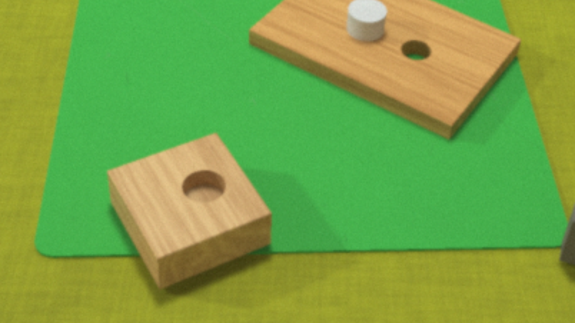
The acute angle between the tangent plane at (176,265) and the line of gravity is 0 degrees.
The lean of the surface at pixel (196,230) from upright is 90 degrees.
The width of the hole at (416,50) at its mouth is 20mm.
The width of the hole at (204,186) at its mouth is 23mm.
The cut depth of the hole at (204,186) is 11mm.
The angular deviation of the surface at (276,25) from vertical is 90 degrees.
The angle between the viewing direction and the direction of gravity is 43 degrees.
